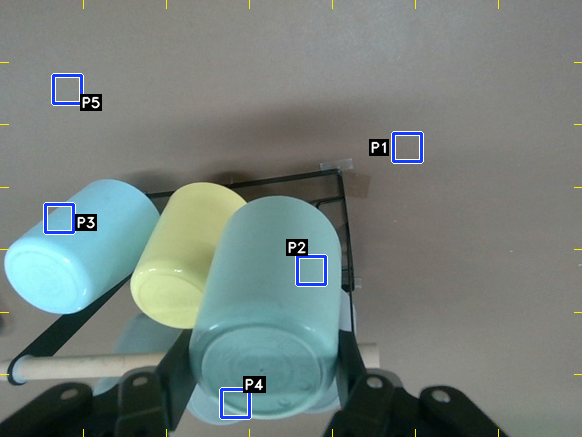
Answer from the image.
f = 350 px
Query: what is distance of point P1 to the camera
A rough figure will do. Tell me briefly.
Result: The depth of point P1 is 0.32 metres.
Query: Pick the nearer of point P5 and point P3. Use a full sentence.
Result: Point P5 and point P3 differ in depth, and the closer of them is point P3.
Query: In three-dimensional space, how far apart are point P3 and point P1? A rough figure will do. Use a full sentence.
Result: Point P3 and point P1 sit about 0.28 metres from each other.
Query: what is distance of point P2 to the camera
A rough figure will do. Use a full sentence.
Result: Looking through the camera, point P2 is about 0.14 metres away.
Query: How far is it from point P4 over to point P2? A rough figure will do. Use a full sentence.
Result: The distance separating point P4 and point P2 is roughly 0.06 metres.
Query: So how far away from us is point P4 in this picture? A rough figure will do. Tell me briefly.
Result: Measured from the camera, point P4 is 0.13 metres away.
